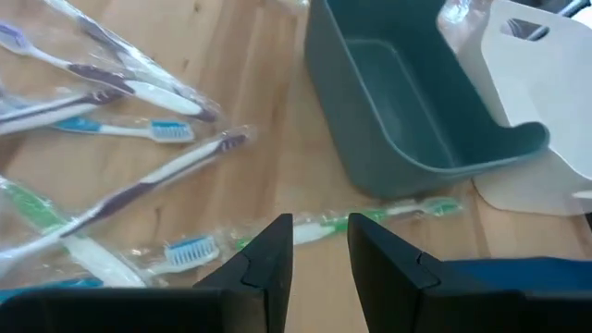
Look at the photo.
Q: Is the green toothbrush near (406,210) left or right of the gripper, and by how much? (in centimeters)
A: Right by 7.8 cm
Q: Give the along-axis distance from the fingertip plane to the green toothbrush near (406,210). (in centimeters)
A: 12.2 cm
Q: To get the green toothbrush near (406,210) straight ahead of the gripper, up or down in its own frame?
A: Down
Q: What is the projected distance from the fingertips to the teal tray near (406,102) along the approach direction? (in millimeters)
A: 216 mm
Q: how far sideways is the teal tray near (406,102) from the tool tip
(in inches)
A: Right by 4.0 in
